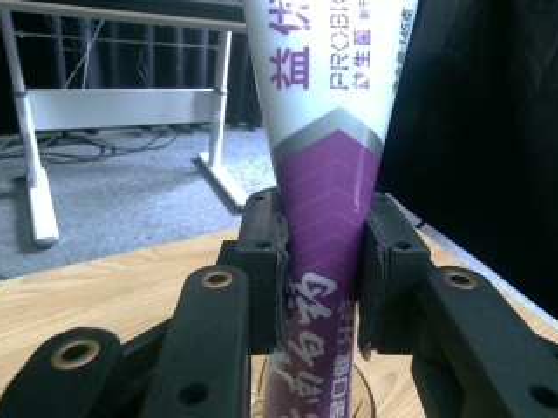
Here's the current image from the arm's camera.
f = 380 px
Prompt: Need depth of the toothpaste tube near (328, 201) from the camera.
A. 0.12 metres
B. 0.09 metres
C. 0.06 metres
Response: B.

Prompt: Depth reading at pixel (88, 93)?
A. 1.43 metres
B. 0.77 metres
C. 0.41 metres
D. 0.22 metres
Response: A.

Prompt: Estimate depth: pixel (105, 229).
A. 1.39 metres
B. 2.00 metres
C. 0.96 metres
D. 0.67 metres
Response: A.

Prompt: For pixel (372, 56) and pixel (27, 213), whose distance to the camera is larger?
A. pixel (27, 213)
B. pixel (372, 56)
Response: A.

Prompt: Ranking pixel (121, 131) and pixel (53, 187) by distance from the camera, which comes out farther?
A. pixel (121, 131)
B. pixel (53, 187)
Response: A.

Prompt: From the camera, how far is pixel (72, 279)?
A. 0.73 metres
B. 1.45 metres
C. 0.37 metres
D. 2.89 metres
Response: C.

